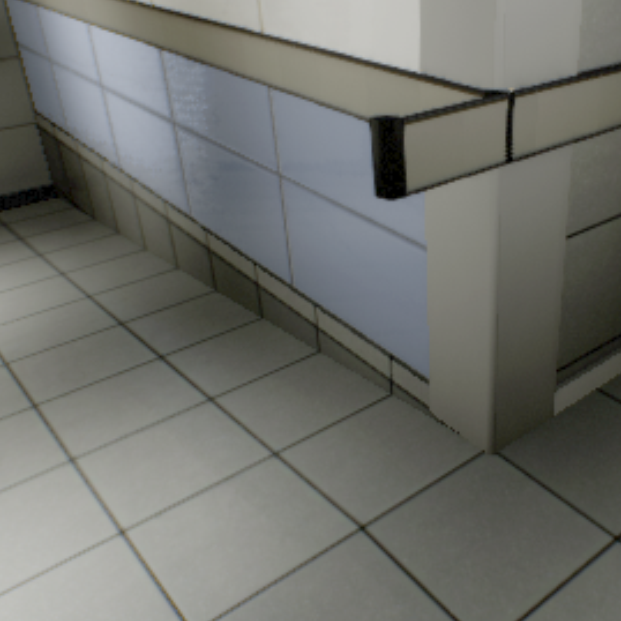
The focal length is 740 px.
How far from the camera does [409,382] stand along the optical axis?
2.58m

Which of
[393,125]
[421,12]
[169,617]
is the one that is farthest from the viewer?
[169,617]

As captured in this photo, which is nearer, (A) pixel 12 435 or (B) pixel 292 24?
(B) pixel 292 24

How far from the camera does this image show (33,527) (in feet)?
8.00

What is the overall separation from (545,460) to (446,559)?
0.49 meters

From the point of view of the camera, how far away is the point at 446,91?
1837 mm

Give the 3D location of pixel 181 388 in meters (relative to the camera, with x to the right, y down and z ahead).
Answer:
(-0.47, 0.30, 3.06)

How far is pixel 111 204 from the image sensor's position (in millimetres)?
5098

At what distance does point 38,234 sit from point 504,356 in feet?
13.6

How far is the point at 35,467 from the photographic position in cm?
274

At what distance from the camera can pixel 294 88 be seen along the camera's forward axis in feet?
8.20

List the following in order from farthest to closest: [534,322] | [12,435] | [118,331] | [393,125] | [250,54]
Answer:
[118,331], [12,435], [250,54], [534,322], [393,125]

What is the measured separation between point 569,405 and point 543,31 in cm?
129

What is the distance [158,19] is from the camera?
3.30 metres

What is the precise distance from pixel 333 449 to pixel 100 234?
3.26 metres

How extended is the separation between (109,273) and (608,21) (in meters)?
3.28

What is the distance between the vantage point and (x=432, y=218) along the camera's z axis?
2.12m

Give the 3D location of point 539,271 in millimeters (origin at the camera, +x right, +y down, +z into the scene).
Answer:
(675, -116, 2065)

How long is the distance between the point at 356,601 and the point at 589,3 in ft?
5.42

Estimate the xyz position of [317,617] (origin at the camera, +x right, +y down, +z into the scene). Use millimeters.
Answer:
(38, 751, 1892)

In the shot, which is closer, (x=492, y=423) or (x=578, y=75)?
(x=578, y=75)

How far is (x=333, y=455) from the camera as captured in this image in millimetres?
2454

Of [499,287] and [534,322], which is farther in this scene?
[534,322]
